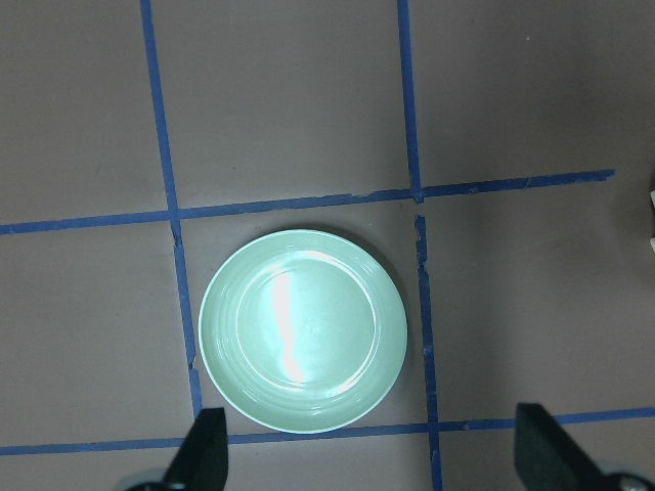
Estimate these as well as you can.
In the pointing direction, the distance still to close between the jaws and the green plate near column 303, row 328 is 0.319 metres.
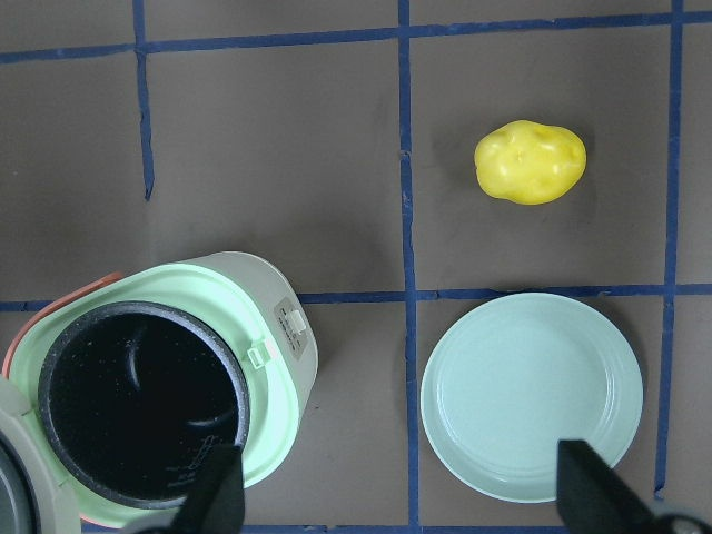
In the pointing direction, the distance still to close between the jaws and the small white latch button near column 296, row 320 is 0.260 metres.
